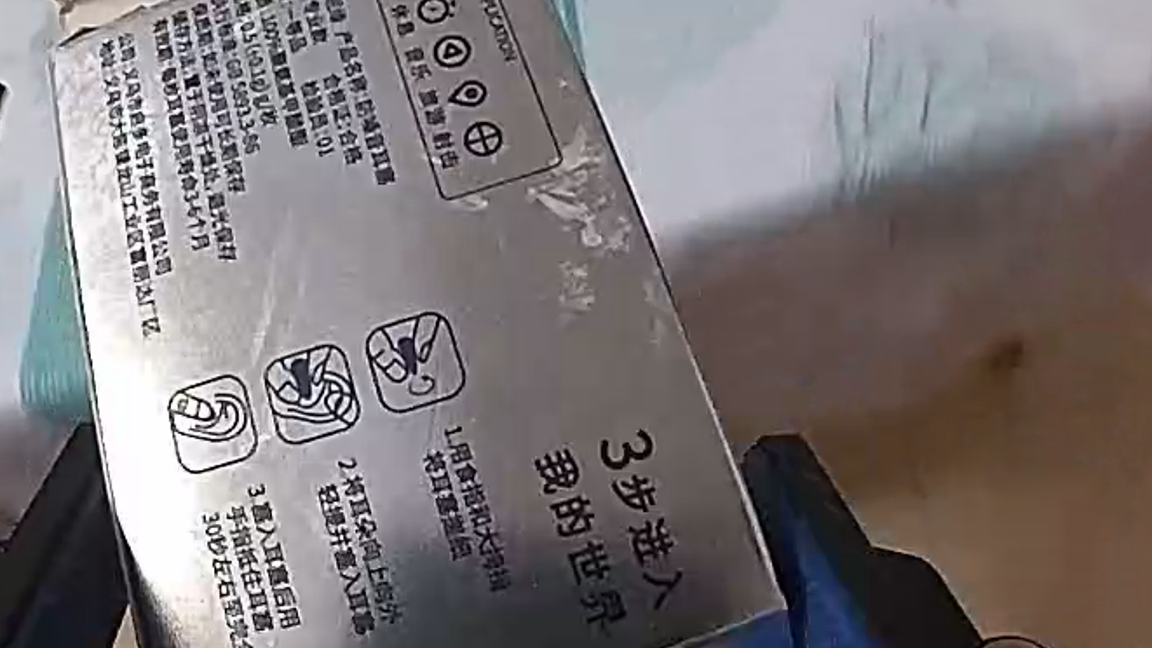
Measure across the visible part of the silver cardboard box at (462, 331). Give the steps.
Real span ≈ 6.2 cm
Edge pixels: (103, 446), (660, 269)
Span in the image = √((660 - 103)² + (446 - 269)²) = 584 px
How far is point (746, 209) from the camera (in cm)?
28.2
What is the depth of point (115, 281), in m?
0.117
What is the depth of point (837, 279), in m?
0.300
